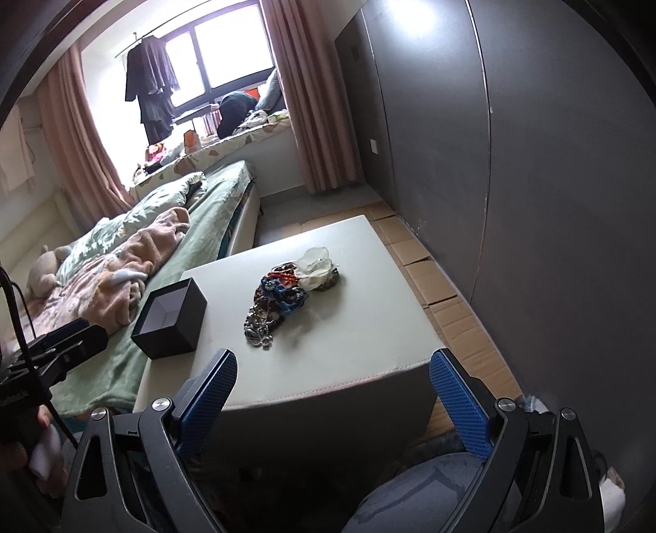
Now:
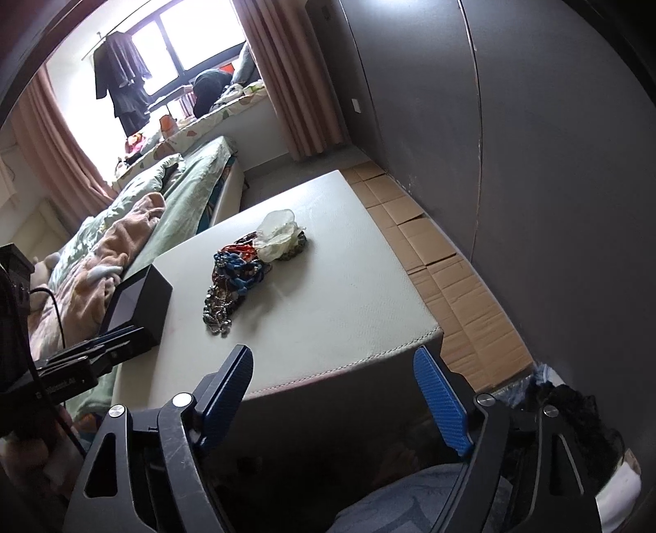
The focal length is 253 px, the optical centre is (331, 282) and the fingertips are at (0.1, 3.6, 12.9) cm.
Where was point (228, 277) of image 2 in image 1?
[273, 299]
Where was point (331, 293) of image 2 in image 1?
[361, 319]
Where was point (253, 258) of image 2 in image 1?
[293, 285]
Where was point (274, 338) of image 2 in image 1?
[313, 353]
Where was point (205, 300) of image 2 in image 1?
[247, 317]
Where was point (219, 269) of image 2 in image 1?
[265, 292]
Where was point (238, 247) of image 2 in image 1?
[280, 274]
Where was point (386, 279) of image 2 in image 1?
[405, 310]
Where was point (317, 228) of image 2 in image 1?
[348, 266]
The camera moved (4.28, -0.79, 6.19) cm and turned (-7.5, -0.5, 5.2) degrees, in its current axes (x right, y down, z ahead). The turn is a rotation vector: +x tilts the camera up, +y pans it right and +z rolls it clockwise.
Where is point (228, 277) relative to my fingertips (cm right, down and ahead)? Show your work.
In image 1: (273, 299)
Lens distortion: too large to triangulate
Depth by eye ~ 28.5 cm
Right of the camera ~ -12.3 cm
Down from the camera ~ -0.6 cm
Offset = (right, down, depth) - fingertips = (-12.3, -0.6, 28.5) - (0.1, 3.6, 12.9) = (-12.4, -4.2, 15.6) cm
Between the fingers? no
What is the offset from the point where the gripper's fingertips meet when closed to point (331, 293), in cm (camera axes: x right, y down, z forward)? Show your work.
In image 1: (361, 319)
Lens distortion: small
Corrected for the turn = (361, 319) rotated by (7.5, 0.5, -5.2) degrees = (365, 283)
Shift in x = 365 - 331 = 34 px
Pixels from centre = 365 - 331 = 34 px
Depth = (focal length * move right - pixels from centre * move ahead) / shift = (253 * 4.28 - 34 * 6.19) / 34 = (1082.84 - 210.46) / 34 = 872.38 / 34 = 25.7 cm
Right of the camera = (x - centre x) * depth / focal length = (331 - 331) * 25.7 / 253 = 0.0 cm
Down from the camera = (y - centre y) * depth / focal length = (293 - 282) * 25.7 / 253 = 1.1 cm
Offset = (right, down, depth) - fingertips = (0.0, 1.1, 25.7) - (0.1, 3.6, 12.9) = (-0.1, -2.5, 12.8) cm
Between the fingers? no
